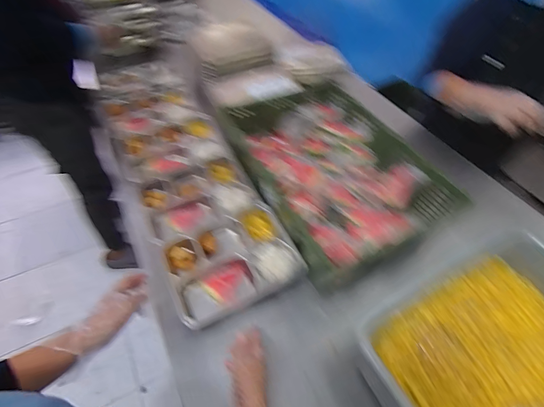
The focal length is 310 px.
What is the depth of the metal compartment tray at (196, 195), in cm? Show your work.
Endpoints: (149, 216), (249, 183)
Physical span ~ 28.1 cm
Apparent span = sqrt((249 - 149)**2 + (216 - 183)**2) = 105 px
Depth = focal length * physical span / apparent span = 310 * 28.1 / 105 = 83.0 cm
